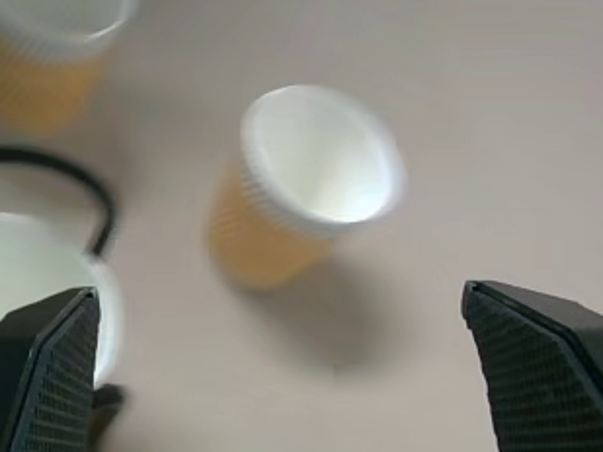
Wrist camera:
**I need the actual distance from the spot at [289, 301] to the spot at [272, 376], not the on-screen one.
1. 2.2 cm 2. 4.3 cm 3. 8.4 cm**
2. 4.3 cm

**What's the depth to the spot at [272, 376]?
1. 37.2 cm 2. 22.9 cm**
1. 37.2 cm

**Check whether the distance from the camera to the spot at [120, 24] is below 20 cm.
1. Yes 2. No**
2. No

